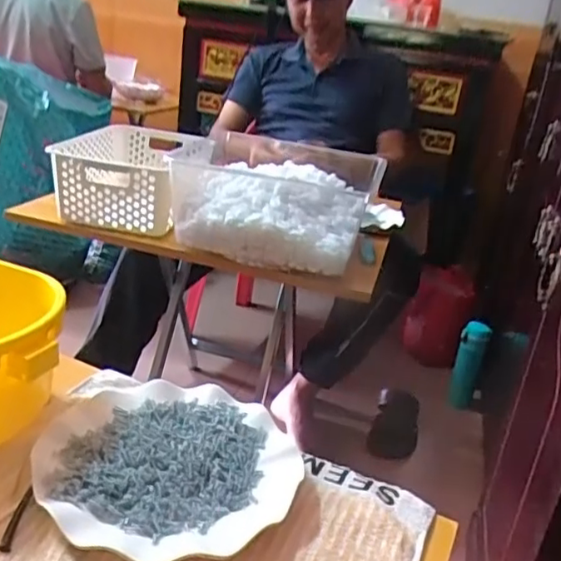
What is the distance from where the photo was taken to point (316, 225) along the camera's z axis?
873 mm

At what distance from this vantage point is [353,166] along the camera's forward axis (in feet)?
3.82

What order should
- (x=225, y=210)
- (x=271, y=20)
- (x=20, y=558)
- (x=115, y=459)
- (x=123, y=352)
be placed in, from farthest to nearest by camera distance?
(x=271, y=20), (x=123, y=352), (x=225, y=210), (x=115, y=459), (x=20, y=558)

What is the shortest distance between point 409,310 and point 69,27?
1296mm

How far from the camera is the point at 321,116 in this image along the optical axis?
164.7cm

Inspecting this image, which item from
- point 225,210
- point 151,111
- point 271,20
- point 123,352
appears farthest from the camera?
point 151,111

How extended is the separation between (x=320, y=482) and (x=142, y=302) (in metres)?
0.91

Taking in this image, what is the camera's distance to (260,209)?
85.3 cm

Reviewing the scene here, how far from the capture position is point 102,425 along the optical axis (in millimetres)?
466

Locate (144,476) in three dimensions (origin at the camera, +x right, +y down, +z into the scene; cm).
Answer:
(-9.7, 13.9, 42.6)

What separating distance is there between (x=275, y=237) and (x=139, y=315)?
0.59 meters

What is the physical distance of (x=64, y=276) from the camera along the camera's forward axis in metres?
1.92

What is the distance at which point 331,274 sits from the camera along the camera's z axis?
2.759 feet

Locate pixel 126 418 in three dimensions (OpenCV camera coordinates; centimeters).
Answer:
(-12.4, 11.0, 48.1)

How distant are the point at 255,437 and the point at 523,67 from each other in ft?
6.77

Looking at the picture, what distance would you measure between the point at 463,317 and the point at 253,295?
60.0 centimetres

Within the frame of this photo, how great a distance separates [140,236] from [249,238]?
0.623 ft

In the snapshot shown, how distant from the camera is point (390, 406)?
53.91 inches

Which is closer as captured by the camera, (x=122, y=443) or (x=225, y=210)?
(x=122, y=443)

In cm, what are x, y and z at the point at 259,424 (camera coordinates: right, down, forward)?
(-1.7, 11.7, 48.9)

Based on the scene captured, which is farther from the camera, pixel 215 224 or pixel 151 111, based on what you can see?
pixel 151 111

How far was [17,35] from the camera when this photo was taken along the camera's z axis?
5.931 ft

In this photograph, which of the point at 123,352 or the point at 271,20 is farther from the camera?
the point at 271,20
